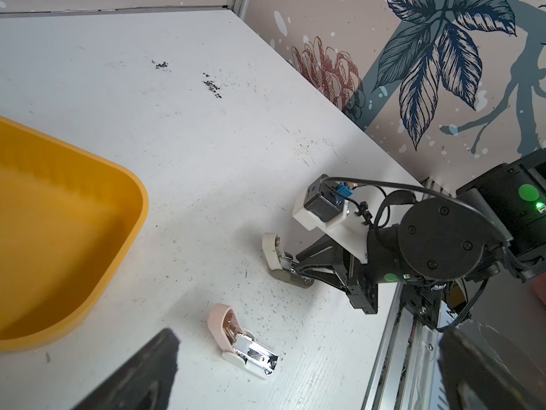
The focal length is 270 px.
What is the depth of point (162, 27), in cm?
55.6
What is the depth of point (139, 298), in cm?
28.1
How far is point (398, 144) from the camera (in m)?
0.752
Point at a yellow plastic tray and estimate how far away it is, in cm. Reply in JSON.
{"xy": [30, 238], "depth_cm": 26.3}
